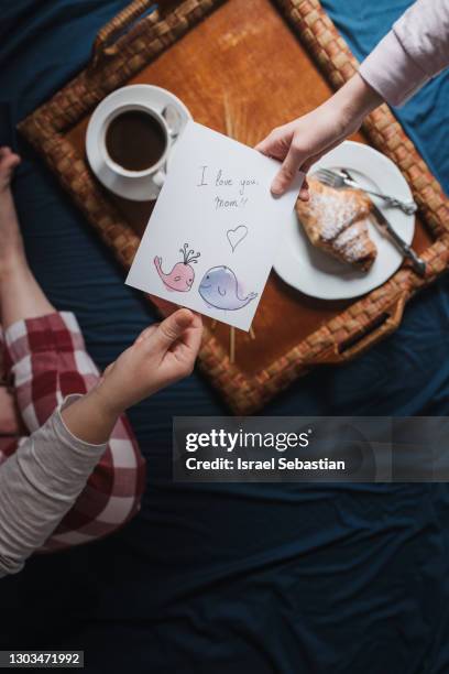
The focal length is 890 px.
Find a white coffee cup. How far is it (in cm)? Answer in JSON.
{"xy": [151, 170], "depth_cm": 107.9}
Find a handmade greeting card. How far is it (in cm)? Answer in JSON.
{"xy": [212, 228], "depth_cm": 97.0}
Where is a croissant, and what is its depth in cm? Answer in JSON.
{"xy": [338, 224], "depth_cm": 108.9}
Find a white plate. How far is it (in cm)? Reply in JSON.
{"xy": [329, 269], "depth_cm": 113.3}
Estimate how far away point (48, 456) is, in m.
0.99
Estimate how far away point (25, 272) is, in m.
1.22
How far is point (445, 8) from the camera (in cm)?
90.4
